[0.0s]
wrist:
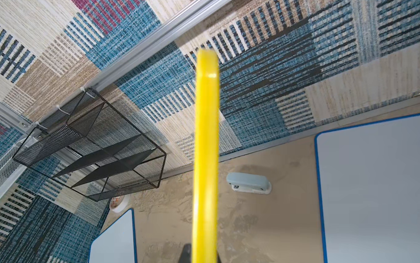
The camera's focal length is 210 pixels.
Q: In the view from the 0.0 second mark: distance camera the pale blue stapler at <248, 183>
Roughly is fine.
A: 50 centimeters.
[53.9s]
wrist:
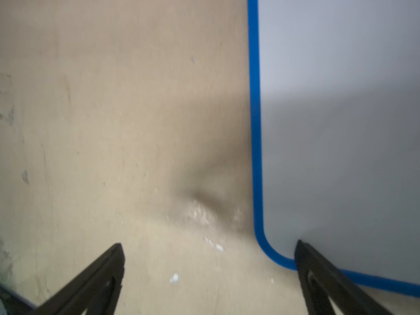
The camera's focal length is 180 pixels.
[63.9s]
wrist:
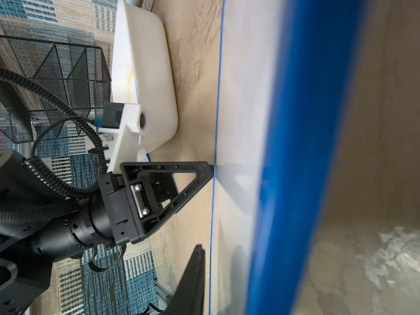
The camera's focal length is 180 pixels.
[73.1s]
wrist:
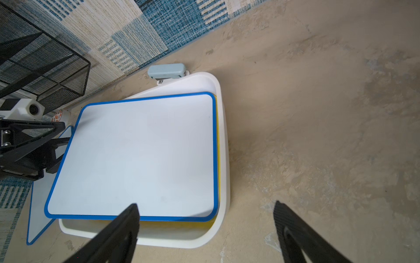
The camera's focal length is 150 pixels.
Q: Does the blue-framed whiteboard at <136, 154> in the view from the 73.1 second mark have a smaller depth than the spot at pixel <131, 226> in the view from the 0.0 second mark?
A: Yes.
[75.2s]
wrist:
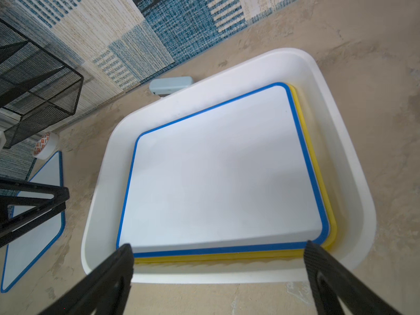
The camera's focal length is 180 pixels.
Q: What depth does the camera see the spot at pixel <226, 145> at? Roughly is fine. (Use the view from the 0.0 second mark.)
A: 67 centimeters.
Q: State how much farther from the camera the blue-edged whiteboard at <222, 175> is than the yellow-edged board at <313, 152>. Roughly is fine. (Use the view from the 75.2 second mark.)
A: 5 centimeters.
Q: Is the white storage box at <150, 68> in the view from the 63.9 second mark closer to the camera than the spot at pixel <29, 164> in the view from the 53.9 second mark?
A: No.
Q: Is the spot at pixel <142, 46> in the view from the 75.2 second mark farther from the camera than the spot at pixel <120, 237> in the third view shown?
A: Yes.
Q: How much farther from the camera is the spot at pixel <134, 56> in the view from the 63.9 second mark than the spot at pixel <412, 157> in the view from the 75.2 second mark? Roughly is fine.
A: 10 centimeters.
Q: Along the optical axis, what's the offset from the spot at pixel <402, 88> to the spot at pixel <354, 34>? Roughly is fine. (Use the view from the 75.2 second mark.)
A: 6 centimeters.
